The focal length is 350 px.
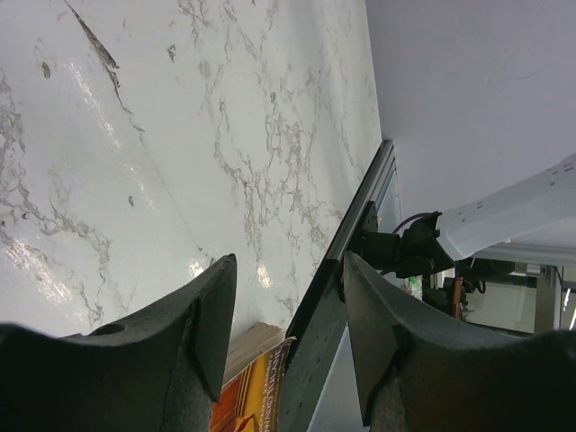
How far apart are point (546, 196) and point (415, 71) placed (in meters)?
0.370

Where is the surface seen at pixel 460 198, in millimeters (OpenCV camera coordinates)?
(379, -43, 795)

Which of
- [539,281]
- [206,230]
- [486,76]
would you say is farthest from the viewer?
[539,281]

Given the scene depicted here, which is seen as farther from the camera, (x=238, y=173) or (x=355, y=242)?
(x=355, y=242)

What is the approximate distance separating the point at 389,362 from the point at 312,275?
376 millimetres

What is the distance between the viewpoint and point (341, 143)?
51.3 cm

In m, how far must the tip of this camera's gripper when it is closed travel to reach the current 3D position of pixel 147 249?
0.119

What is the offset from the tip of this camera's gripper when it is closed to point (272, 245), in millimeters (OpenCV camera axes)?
(-20, 10, 211)

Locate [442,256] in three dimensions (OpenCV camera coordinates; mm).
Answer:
(212, 55, 499)

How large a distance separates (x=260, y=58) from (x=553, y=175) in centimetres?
35.7

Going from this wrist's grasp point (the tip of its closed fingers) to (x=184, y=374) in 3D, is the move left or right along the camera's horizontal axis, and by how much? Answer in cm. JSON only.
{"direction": "left", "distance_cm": 2.2}

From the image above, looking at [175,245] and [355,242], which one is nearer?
[175,245]

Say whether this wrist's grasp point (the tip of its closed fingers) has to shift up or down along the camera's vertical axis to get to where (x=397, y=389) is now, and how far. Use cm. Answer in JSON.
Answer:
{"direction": "down", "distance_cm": 1.8}

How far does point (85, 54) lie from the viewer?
0.182 metres

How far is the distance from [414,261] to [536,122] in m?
0.380

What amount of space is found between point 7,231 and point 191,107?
138 mm

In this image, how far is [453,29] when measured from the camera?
0.598 m

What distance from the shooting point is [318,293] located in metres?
0.470

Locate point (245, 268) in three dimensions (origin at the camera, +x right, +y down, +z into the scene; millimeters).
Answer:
(-43, 47, 321)

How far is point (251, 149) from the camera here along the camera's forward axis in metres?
0.318

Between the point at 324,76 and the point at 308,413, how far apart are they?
43.2 centimetres

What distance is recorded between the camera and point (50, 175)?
0.172 m

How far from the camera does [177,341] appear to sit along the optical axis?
0.073m

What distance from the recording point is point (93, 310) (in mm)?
195

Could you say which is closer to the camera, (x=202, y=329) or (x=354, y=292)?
(x=202, y=329)

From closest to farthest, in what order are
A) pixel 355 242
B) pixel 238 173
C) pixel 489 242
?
pixel 238 173
pixel 489 242
pixel 355 242

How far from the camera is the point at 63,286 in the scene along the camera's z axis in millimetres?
180
